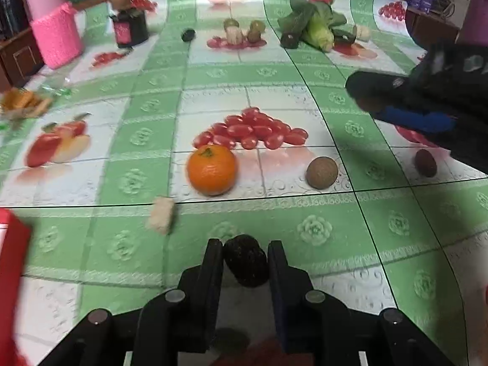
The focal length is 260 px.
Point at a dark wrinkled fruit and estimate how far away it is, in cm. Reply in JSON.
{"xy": [244, 255], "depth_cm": 11.6}
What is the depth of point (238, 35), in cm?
33.2
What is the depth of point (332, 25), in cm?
35.4
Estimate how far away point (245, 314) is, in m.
0.129
